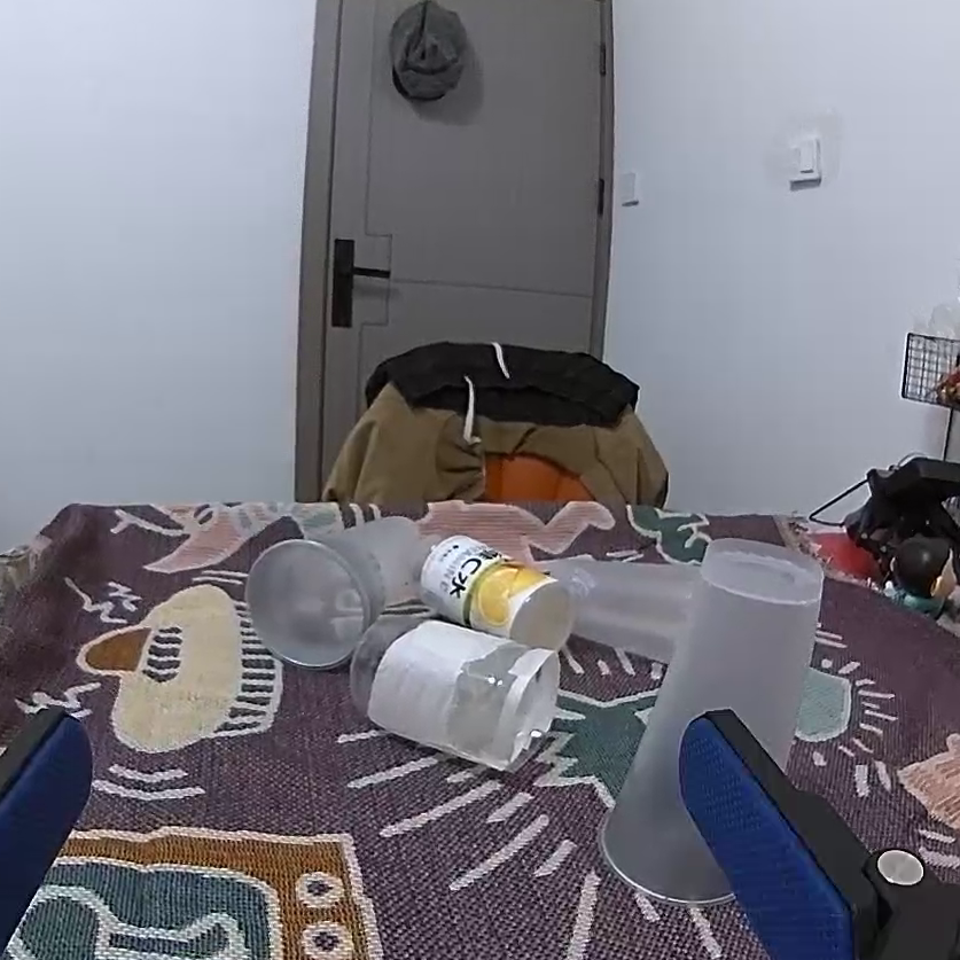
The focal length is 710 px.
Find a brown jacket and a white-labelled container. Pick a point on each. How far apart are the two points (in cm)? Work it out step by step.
Brown jacket: pixel (404, 453), depth ≈ 123.3 cm
White-labelled container: pixel (461, 692), depth ≈ 34.4 cm
Difference across the image ≈ 18.7 cm
Depth difference = 123.3 - 34.4 = 88.9 cm
Distance = √(difference across the image² + depth difference²) = √(18.7² + 88.9²) = 90.8 cm
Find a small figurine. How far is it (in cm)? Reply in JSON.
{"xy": [926, 562], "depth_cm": 50.4}
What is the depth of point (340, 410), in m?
1.91
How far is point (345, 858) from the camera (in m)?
0.29
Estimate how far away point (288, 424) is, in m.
1.90
